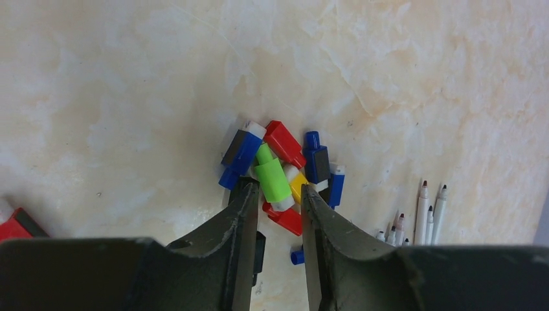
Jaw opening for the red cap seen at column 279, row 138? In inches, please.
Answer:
0.6 inches.
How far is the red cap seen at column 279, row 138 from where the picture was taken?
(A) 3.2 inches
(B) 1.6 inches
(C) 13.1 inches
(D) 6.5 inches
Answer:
D
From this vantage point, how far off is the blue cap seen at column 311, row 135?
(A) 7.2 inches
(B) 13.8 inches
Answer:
A
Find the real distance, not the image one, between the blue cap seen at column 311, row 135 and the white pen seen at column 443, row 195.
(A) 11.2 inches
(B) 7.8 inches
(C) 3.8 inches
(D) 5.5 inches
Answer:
B
